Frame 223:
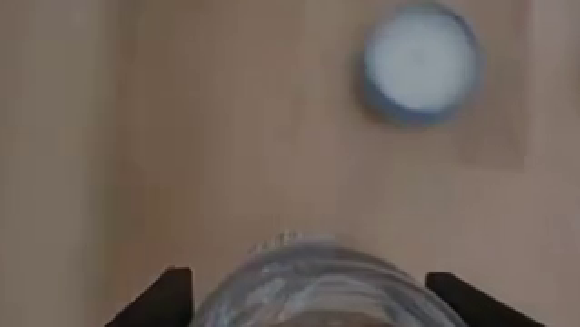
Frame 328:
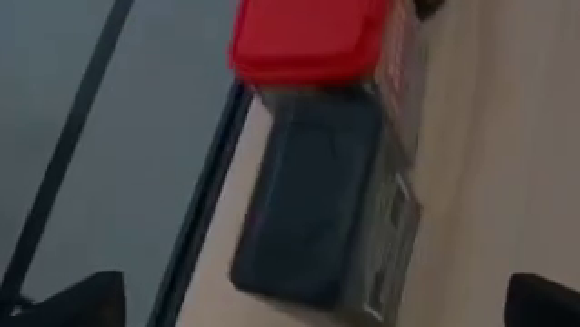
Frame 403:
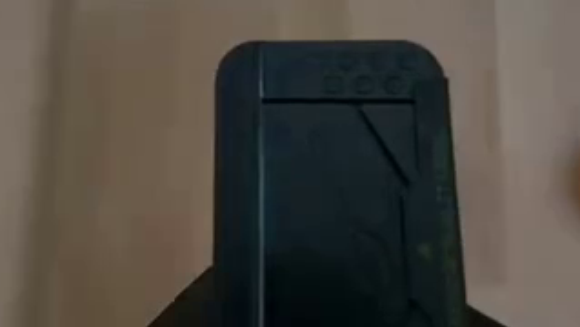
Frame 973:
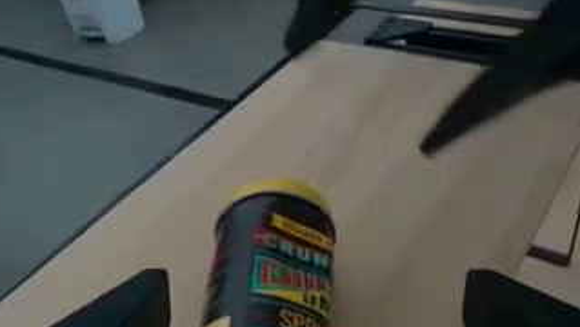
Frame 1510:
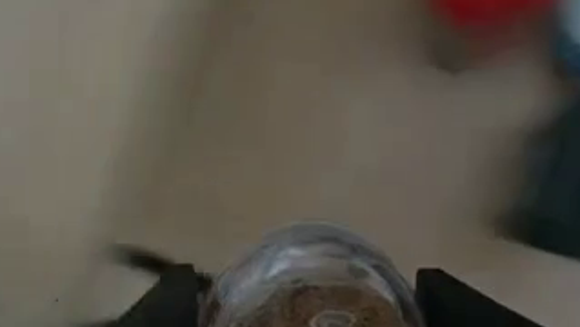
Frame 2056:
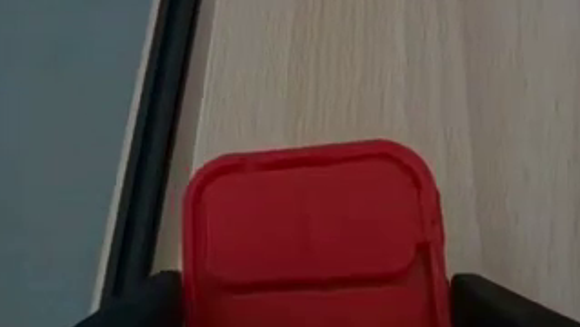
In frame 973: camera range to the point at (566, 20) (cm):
17.5
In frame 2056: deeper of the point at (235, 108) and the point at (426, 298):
point at (235, 108)
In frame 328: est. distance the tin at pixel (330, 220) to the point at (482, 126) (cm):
10.1
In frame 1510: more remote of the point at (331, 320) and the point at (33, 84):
point at (33, 84)
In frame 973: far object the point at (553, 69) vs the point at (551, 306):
point at (553, 69)
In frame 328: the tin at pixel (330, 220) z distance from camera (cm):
15.1
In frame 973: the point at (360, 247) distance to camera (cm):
27.3
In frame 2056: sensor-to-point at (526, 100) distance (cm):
18.0
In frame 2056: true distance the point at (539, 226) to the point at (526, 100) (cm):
3.8
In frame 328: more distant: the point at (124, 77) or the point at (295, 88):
point at (124, 77)
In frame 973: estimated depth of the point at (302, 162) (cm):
33.0
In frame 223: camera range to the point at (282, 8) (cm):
34.1
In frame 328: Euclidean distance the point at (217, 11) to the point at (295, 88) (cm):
146.8
